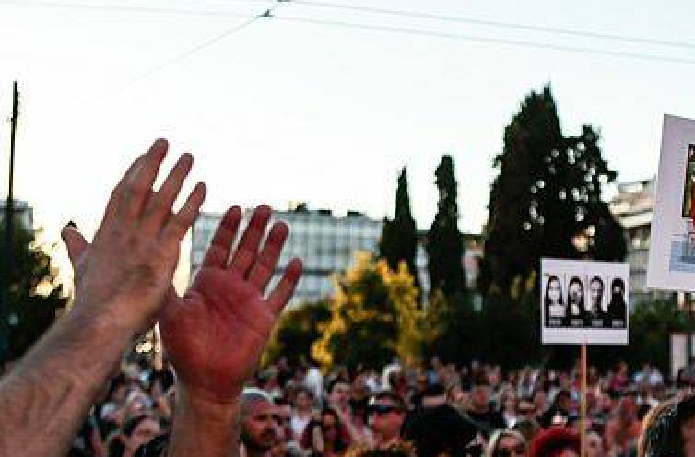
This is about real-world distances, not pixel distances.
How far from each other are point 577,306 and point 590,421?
314cm

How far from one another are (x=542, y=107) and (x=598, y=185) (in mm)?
4994

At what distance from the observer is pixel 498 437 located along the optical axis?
802 cm

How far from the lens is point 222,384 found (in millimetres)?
2308

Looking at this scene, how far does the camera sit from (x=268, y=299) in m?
2.39

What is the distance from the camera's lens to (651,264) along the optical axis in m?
4.46

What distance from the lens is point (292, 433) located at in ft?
42.7

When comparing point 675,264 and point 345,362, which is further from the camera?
point 345,362

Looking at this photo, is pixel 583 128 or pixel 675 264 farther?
pixel 583 128

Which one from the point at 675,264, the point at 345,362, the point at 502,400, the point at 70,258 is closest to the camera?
the point at 70,258

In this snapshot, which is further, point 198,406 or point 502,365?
point 502,365

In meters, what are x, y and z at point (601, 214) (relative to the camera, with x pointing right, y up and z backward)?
(13.07, 0.71, -63.26)

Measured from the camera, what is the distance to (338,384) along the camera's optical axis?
14.6 meters

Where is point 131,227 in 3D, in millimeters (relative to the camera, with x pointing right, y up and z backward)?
(-324, 1, -1908)

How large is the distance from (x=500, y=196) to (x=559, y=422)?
55.0 metres

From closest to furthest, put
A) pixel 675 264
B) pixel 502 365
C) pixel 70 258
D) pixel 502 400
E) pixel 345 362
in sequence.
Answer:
pixel 70 258 → pixel 675 264 → pixel 502 400 → pixel 502 365 → pixel 345 362

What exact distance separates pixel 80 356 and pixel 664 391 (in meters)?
22.1

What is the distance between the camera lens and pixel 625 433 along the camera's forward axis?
12381mm

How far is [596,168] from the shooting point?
64.3 metres

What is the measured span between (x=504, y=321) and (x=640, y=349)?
1408cm

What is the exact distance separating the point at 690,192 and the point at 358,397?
37.0 feet

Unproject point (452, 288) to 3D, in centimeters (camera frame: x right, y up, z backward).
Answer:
(656, -374, -7740)

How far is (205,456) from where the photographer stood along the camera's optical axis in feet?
7.75
